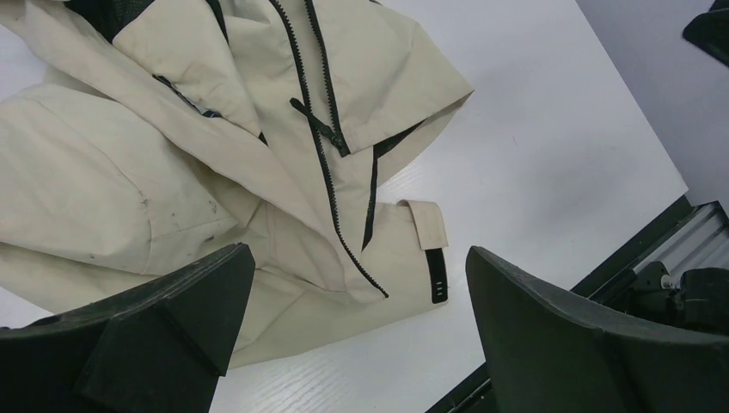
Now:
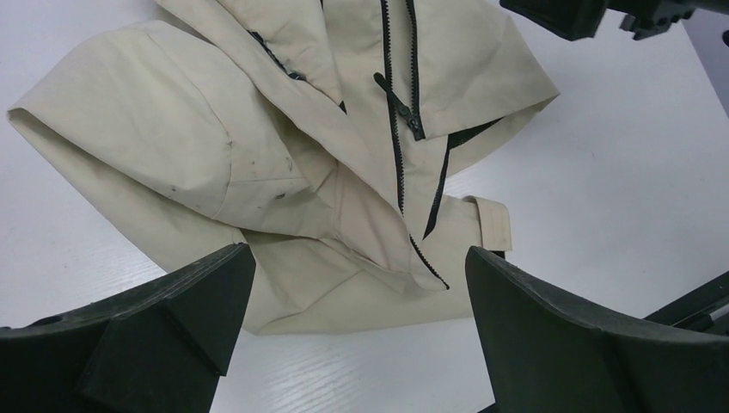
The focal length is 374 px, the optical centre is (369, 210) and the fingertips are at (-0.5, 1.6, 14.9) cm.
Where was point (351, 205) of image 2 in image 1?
[284, 233]
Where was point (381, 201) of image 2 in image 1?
[309, 229]
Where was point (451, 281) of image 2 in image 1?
[389, 289]
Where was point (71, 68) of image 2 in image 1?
out of view
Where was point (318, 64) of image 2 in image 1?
[231, 99]
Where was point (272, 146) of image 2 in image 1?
[192, 194]
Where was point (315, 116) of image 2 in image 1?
[233, 155]
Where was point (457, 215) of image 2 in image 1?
[393, 220]
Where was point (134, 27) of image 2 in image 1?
[24, 95]
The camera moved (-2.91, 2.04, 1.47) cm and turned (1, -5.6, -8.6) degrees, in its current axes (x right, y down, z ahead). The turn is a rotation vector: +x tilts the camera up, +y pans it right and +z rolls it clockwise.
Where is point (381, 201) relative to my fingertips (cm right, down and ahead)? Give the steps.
Same point in image 1: (309, 229)
Lens distortion: small
Corrected for the turn = (309, 229) rotated by (-1, 5.6, 8.6) degrees = (343, 229)
Parallax in x = 343 - 381 = -38 px
Pixels from centre = 343 - 369 = -26 px
Depth = (focal length * move right - pixels from centre * move ahead) / parallax = (374 * (-2.91) - (-26) * 1.47) / (-38) = (-1088.34 - (-38.22)) / (-38) = -1050.12 / (-38) = 27.6 cm
Right of the camera = (x - centre x) * depth / focal length = (381 - 369) * 27.6 / 374 = 0.9 cm
Down from the camera = (y - centre y) * depth / focal length = (201 - 210) * 27.6 / 374 = -0.7 cm
Offset = (right, down, depth) - fingertips = (0.9, -0.7, 27.6) - (-0.5, 1.6, 14.9) = (1.4, -2.3, 12.7) cm
Between the fingers? no
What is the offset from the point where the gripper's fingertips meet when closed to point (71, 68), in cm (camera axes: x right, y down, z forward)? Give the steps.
Same point in image 1: out of view, so can't triangulate
Depth: about 20.6 cm
Right of the camera: about -16.6 cm
Down from the camera: about -8.0 cm
Offset = (right, down, depth) - fingertips = (-16.6, -8.0, 20.6) - (-0.5, 1.6, 14.9) = (-16.1, -9.6, 5.7) cm
Between the fingers? no
